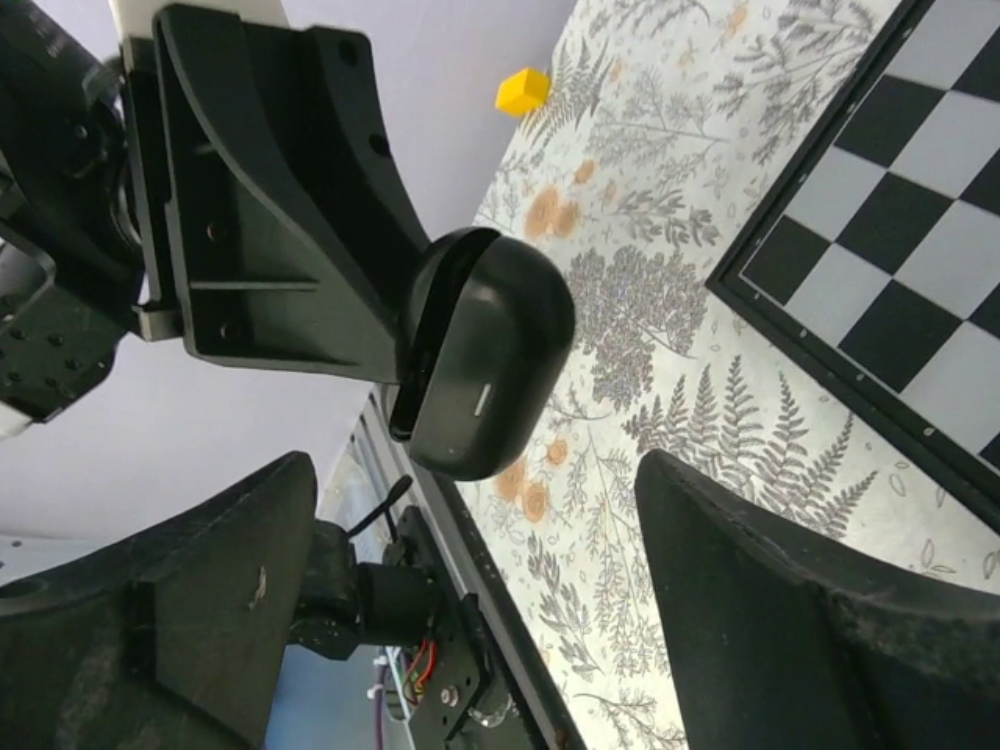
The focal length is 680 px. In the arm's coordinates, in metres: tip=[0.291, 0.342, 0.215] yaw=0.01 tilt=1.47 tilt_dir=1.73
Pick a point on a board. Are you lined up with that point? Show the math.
Board: at (925, 266)
Spot straight below the gripper: (928, 574)
Error right in the picture ≈ 0.037 m
Error up in the picture ≈ 0.111 m
Picture right, in the arm's axes = (cos(yaw), sin(yaw)) = (cos(0.01), sin(0.01)) = (1.000, 0.010)
Picture up, in the arm's axes = (-sin(yaw), cos(yaw)) = (-0.010, 1.000)
Move = error right · picture right + error up · picture up = 0.037 · (1.000, 0.010) + 0.111 · (-0.010, 1.000) = (0.036, 0.111) m
Target = tip + move = (0.291, 0.342) + (0.036, 0.111) = (0.327, 0.453) m
Length of the move = √(0.036² + 0.111²) = 0.117 m
Lined up (within 0.02 m)? 0.117 ≥ 0.02, so no
